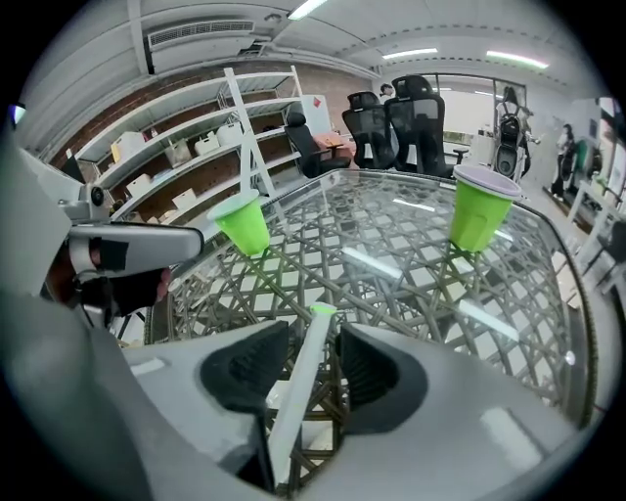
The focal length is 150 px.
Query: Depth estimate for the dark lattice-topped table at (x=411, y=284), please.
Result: Estimated at 13.3 cm.
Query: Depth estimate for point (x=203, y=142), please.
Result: Estimated at 114.2 cm.
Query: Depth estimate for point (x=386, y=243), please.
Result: Estimated at 18.3 cm.
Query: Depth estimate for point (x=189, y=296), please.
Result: Estimated at 18.8 cm.
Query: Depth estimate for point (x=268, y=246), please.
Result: Estimated at 23.5 cm.
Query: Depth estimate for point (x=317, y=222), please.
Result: Estimated at 25.8 cm.
